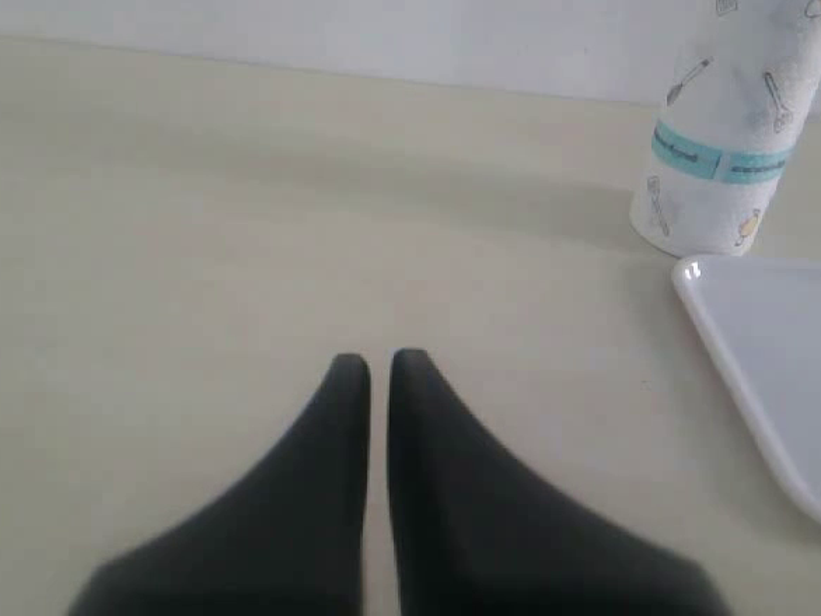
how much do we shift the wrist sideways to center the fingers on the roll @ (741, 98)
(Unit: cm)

right by 20.0cm

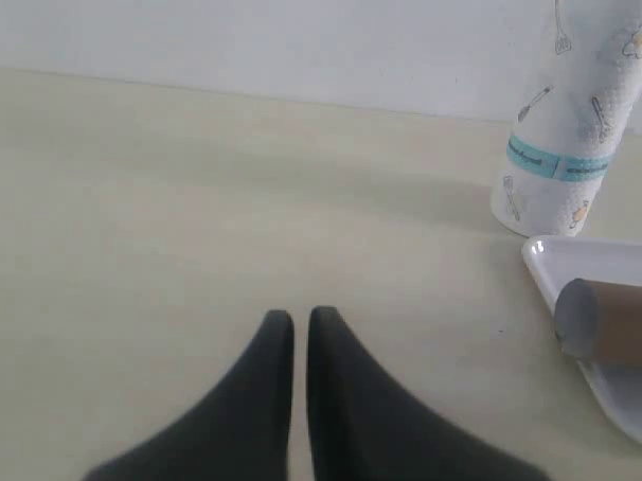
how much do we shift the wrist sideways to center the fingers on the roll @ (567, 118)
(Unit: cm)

right by 19.6cm

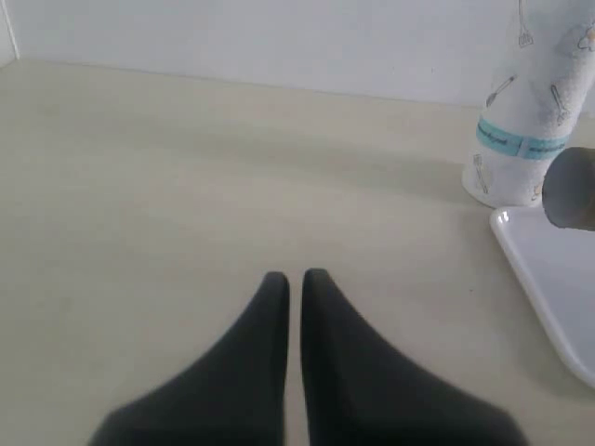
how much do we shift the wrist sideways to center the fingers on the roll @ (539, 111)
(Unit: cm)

right by 20.4cm

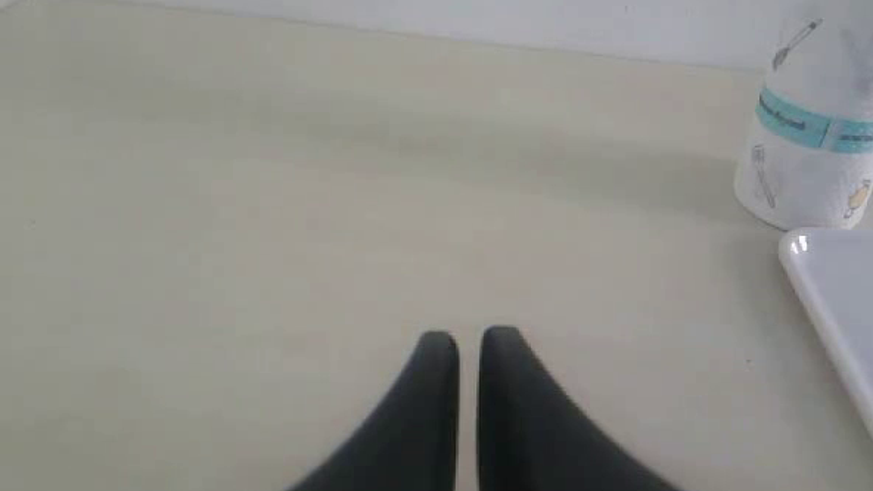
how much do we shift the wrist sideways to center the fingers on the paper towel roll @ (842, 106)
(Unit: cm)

right by 20.3cm

